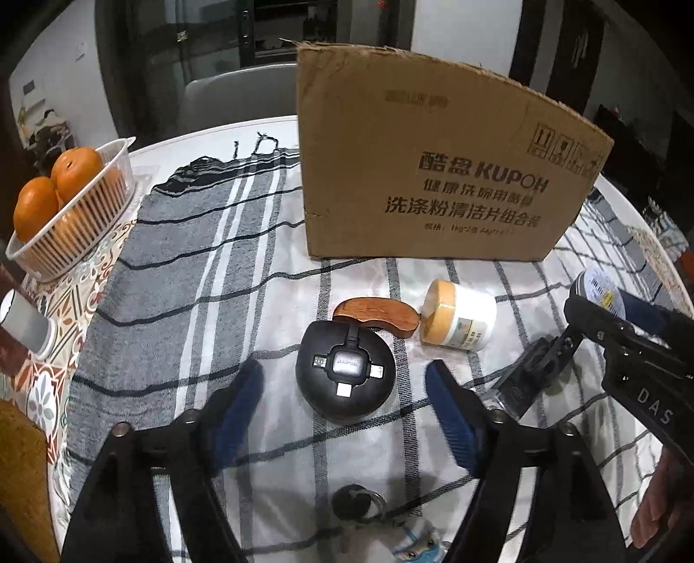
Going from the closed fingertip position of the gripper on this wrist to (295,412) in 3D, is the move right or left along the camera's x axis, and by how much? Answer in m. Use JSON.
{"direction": "left", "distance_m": 0.027}

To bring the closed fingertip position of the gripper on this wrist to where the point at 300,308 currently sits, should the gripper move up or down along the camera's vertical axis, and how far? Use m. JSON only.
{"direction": "up", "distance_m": 0.025}

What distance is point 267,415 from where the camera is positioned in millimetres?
136

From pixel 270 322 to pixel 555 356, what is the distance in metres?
0.177

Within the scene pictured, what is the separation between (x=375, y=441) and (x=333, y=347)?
5.9 centimetres

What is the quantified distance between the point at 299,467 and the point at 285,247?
159mm

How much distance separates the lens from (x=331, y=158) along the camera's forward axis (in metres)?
0.131

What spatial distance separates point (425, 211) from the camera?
6.45 inches

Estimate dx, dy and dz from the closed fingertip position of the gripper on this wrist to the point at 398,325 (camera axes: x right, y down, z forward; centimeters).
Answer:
(3.4, -1.6, 3.0)

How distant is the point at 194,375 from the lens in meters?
0.147

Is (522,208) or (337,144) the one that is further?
(522,208)

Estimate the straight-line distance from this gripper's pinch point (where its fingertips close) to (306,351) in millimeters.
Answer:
20

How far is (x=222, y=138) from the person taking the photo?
1.201ft

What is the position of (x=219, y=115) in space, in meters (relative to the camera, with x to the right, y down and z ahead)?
(-0.253, -0.364, 0.408)

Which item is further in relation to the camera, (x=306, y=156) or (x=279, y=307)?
(x=279, y=307)

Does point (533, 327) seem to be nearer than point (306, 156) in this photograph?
No

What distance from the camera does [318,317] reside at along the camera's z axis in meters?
0.173

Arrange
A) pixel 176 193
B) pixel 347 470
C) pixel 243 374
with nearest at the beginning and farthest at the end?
pixel 243 374 → pixel 347 470 → pixel 176 193

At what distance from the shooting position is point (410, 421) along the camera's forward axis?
0.454ft

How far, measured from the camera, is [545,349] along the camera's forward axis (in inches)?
5.10

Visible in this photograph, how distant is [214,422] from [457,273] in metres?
0.196

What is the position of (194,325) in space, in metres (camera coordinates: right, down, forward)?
(-0.106, 0.022, 0.167)

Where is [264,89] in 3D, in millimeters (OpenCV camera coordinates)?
(-157, -407, 397)

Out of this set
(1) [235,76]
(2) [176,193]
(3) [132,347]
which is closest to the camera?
(3) [132,347]

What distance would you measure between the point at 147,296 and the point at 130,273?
0.042 metres

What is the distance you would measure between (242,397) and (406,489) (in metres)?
0.104

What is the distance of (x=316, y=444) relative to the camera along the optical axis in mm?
129
